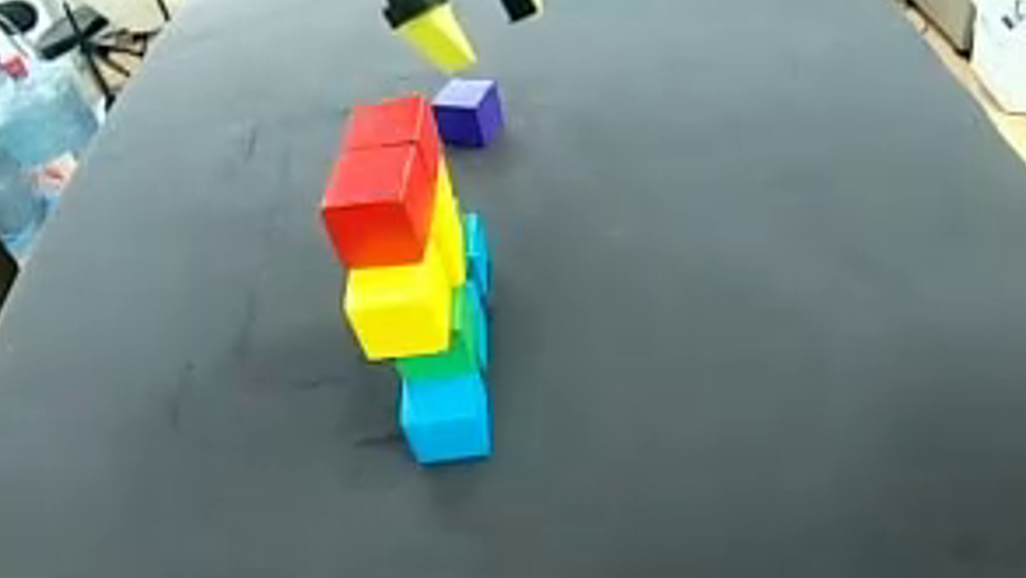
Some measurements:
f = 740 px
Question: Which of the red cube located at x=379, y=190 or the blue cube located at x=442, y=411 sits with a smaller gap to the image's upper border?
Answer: the red cube

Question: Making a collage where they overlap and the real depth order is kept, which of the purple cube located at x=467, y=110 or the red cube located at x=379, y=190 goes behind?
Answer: the purple cube

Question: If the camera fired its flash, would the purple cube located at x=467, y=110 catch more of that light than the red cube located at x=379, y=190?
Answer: no

